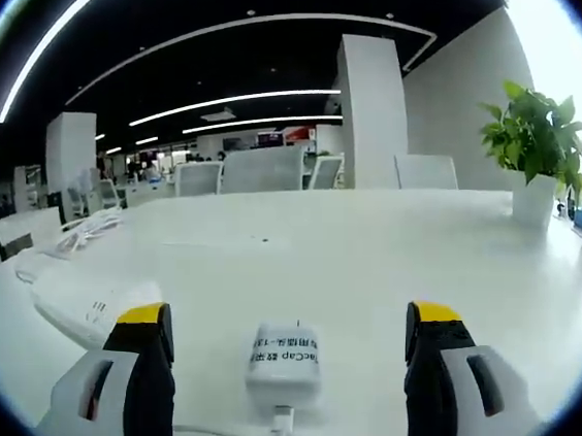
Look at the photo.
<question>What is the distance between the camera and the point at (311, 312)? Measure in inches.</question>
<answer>I'd estimate 7.8 inches.</answer>
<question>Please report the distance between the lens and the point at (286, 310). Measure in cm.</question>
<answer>It's roughly 20.2 centimetres from the lens.</answer>
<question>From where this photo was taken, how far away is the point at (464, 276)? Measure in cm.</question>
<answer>About 21.7 centimetres from the camera.</answer>
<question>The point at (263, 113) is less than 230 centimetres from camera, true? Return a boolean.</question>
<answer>false</answer>
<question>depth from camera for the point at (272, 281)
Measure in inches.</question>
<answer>It's 10.1 inches away.</answer>
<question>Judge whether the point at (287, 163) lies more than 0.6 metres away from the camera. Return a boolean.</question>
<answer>true</answer>
